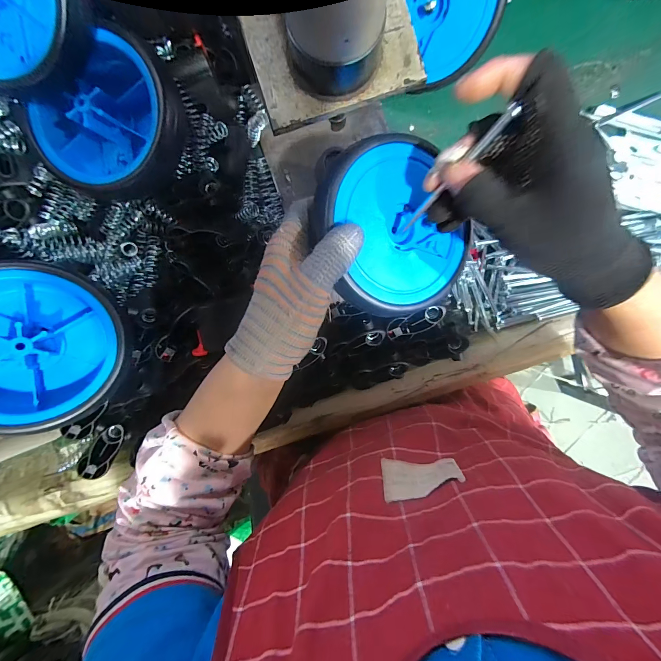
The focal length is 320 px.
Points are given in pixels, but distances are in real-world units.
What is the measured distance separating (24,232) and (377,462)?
0.386 m

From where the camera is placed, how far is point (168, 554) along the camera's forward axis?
249mm

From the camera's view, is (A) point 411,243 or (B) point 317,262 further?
(A) point 411,243

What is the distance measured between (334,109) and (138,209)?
0.253m

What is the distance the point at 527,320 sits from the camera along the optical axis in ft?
1.191

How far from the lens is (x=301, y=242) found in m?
0.231

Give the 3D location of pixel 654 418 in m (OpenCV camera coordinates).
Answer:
(0.258, 0.070, 0.257)

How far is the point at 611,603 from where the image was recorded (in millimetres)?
148

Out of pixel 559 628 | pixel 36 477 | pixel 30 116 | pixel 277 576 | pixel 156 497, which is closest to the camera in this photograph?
pixel 559 628

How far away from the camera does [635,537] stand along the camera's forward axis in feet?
0.572

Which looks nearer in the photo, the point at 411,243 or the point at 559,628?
the point at 559,628

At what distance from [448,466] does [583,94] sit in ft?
1.461

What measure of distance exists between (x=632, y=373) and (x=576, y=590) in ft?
0.509

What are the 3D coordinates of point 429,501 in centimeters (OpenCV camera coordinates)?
(7.3, 12.7, 23.9)

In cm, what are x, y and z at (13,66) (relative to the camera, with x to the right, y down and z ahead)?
(-24.7, -20.6, 25.1)

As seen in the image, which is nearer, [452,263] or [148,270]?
[452,263]

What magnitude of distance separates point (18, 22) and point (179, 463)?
0.351m

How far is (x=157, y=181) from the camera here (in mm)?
300

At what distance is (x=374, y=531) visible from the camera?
0.223 metres

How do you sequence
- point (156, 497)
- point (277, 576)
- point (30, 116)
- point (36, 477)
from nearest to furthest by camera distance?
point (277, 576) → point (156, 497) → point (30, 116) → point (36, 477)

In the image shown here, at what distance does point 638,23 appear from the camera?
365 millimetres

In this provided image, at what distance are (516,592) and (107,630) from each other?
25.8cm

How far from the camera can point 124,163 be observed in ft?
0.966
